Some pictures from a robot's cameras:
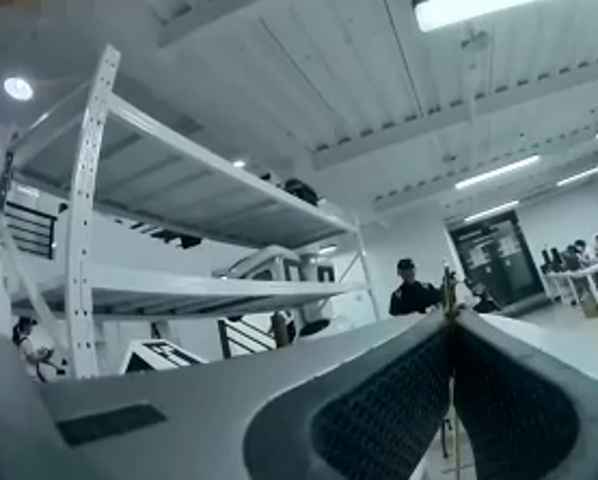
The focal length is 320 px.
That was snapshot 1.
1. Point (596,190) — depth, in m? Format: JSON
{"estimate_m": 3.42}
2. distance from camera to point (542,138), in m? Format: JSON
{"estimate_m": 3.41}
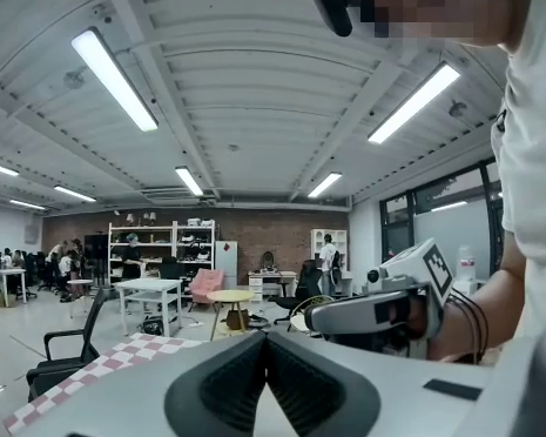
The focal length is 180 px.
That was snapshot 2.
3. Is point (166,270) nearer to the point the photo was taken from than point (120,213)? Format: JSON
{"estimate": true}
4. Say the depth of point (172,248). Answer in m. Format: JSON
{"estimate_m": 3.86}
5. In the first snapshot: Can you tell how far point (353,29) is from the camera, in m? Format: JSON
{"estimate_m": 1.83}
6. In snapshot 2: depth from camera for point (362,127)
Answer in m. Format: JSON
{"estimate_m": 2.26}
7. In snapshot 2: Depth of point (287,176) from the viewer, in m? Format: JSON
{"estimate_m": 3.97}
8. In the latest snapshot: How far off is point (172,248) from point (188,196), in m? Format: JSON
{"estimate_m": 1.41}
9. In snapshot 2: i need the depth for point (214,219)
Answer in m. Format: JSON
{"estimate_m": 4.70}
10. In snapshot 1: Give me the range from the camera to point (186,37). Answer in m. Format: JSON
{"estimate_m": 1.65}
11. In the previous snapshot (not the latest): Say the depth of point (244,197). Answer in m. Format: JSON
{"estimate_m": 1.58}
